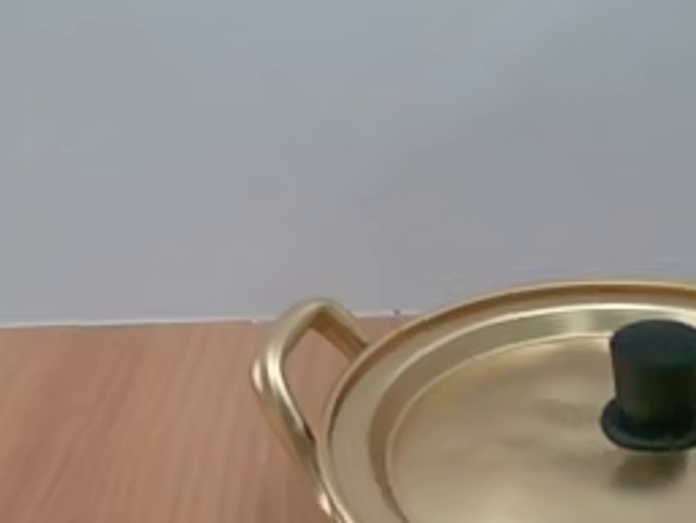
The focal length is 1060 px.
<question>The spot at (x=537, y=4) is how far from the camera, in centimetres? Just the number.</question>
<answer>43.9</answer>
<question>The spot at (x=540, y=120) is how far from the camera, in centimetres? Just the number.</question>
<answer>46.0</answer>
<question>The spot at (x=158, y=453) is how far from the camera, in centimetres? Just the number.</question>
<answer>40.3</answer>
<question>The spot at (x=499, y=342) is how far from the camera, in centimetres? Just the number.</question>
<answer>31.7</answer>
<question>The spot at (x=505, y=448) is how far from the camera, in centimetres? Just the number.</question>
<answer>26.7</answer>
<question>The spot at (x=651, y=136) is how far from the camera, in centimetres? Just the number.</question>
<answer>46.1</answer>
